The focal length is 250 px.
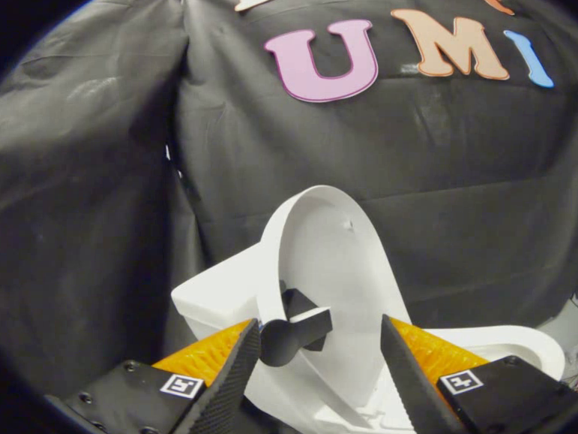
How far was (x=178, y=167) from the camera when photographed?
0.652 meters

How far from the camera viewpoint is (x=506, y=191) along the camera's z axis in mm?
500

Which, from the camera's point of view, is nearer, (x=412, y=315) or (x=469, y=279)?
(x=469, y=279)

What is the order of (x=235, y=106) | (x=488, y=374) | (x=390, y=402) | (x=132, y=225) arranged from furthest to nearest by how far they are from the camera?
(x=235, y=106)
(x=132, y=225)
(x=390, y=402)
(x=488, y=374)

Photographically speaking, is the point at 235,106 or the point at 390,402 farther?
the point at 235,106

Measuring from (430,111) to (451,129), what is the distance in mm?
79

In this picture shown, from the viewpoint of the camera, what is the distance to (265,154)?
2.091ft

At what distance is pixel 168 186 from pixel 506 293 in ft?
3.659

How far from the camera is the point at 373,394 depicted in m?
0.290

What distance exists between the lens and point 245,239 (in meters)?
0.683

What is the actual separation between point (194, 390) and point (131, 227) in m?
0.463

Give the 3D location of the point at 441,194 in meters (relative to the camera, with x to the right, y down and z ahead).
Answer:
(0.397, -0.075, 0.556)

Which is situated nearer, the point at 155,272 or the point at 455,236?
the point at 155,272

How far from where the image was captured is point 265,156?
0.639m

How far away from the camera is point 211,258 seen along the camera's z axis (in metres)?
0.682

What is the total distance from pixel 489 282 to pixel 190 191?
3.184 feet

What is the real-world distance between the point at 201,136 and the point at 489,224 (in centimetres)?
88.8

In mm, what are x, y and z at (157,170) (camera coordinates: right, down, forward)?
(-334, -136, 548)

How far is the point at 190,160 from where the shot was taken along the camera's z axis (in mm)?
652

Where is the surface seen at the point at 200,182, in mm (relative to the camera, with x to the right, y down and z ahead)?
(-252, -111, 659)

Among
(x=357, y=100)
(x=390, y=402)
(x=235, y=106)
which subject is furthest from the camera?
(x=235, y=106)

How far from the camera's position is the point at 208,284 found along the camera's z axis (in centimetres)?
25.1

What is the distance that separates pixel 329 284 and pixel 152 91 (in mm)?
675
